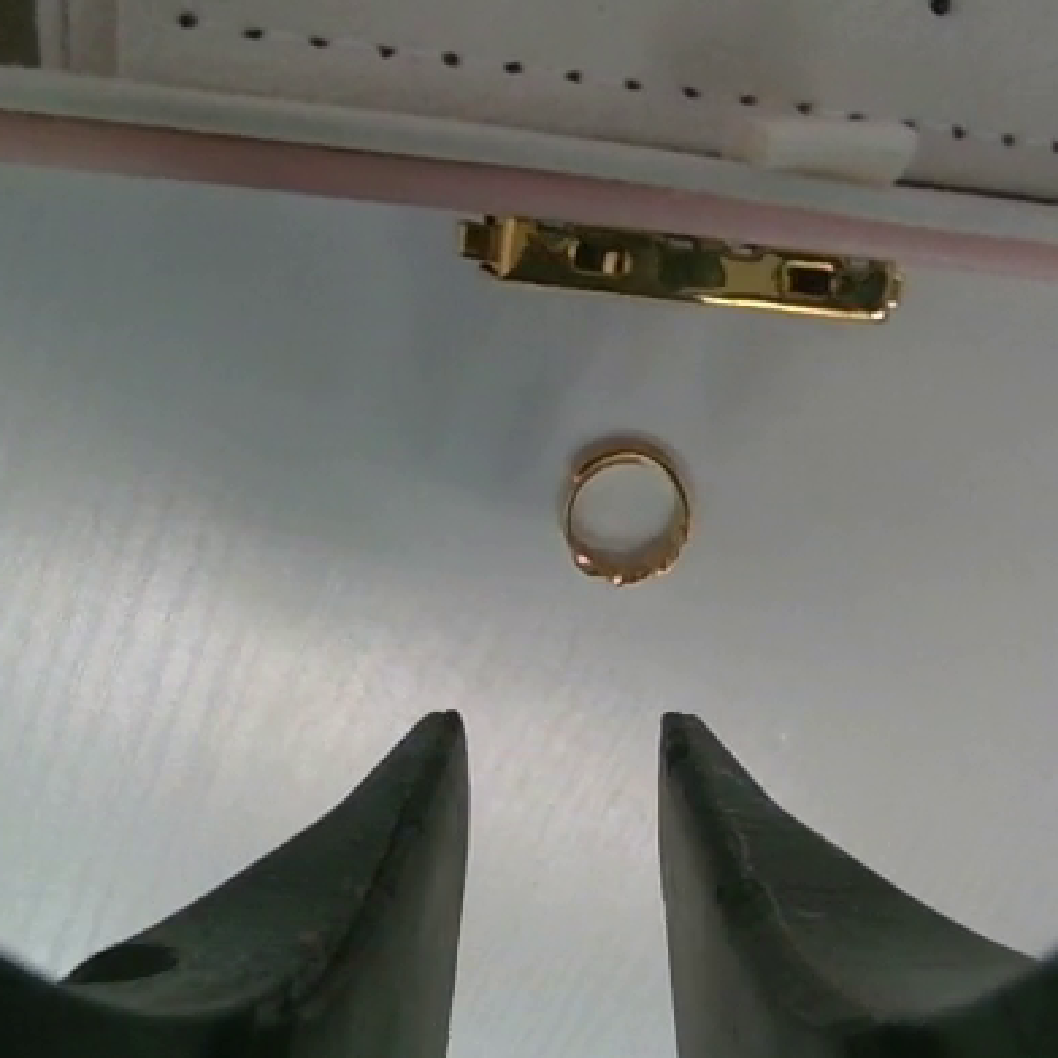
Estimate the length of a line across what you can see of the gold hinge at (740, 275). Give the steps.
Actual span ~ 3.6 cm
Endpoints: (461, 244), (900, 293)
Span in pixels = sqrt((900 - 461)**2 + (293 - 244)**2) = 442 px
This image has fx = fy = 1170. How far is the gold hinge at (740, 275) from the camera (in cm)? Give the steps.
Distance = focal length * actual span / span in pixels = 1170 * 3.6 / 442 = 9.5 cm
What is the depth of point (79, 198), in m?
0.151
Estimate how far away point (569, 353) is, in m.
0.170
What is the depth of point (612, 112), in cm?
8.4
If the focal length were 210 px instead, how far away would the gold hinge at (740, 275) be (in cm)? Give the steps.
Distance = focal length * actual span / span in pixels = 210 * 3.6 / 442 = 1.7 cm
